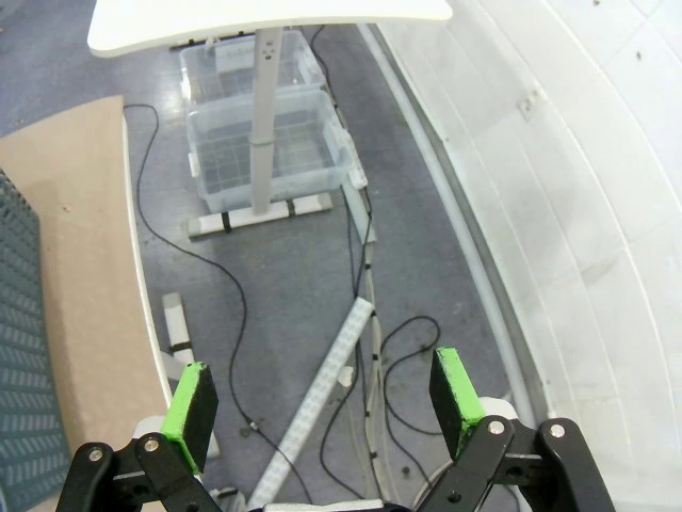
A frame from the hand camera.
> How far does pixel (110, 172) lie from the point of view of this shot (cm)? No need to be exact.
Roughly 34 centimeters from the viewpoint.
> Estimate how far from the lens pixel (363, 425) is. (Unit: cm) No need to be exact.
The depth is 116 centimeters.
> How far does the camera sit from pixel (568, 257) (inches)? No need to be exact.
The camera is 40 inches from pixel (568, 257).
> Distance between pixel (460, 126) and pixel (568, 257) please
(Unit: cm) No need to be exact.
Roughly 64 centimeters in a straight line.
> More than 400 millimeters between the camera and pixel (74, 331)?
No.
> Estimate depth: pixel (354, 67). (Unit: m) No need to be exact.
1.65 meters or so.
